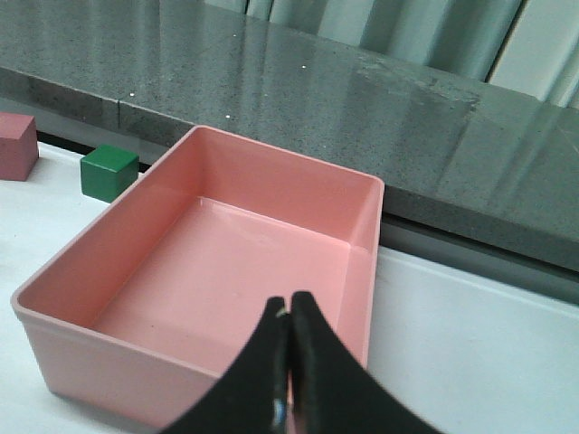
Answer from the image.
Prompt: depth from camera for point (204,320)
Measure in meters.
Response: 0.43 m

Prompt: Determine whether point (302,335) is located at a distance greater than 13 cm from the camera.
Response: no

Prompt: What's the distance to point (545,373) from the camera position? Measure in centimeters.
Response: 47 cm

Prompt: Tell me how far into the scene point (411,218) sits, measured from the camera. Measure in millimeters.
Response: 560 mm

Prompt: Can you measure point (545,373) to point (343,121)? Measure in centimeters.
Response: 41 cm

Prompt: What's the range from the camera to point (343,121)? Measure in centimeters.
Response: 68 cm

